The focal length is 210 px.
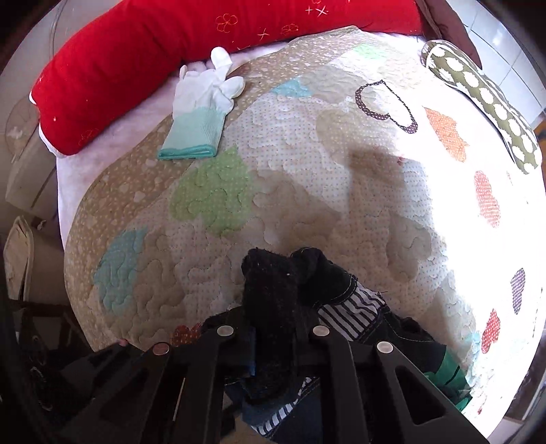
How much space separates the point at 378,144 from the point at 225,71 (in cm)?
20.6

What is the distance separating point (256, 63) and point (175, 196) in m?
0.250

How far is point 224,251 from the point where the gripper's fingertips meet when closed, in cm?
6.6

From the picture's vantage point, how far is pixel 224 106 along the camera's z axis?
8.08 inches

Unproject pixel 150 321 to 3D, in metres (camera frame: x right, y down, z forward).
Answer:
(-0.109, 0.079, 0.159)

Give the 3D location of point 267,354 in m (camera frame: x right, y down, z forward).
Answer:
(-0.001, 0.051, 0.080)

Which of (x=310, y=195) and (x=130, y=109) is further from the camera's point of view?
(x=130, y=109)

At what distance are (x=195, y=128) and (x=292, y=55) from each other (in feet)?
0.754

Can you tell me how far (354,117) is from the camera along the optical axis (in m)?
0.209

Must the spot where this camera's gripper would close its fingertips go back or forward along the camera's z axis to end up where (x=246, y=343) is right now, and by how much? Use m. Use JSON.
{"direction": "back", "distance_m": 0.054}

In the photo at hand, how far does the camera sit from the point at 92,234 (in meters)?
0.172

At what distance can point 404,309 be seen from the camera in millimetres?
153

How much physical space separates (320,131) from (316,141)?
1.7 cm

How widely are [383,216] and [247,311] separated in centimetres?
15.5

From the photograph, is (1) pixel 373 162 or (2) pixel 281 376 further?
(1) pixel 373 162

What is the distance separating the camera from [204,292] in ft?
0.549

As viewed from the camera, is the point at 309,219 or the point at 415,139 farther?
the point at 415,139

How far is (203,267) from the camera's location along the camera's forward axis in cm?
17.3

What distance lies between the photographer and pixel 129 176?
0.195 metres

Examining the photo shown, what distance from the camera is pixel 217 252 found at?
17.6cm

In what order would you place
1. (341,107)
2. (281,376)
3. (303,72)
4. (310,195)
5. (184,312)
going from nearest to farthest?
(281,376)
(184,312)
(310,195)
(341,107)
(303,72)

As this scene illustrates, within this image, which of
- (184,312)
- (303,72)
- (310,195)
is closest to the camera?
(184,312)

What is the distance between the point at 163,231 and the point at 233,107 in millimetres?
163

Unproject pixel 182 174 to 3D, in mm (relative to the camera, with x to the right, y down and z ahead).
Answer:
(-90, -63, 198)

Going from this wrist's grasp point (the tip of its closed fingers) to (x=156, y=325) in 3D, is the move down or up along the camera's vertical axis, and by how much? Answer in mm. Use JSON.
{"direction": "down", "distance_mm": 46}

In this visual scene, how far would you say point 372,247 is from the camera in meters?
0.171

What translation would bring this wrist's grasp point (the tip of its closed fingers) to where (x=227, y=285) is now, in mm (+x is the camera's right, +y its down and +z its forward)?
(-36, 5, 40)
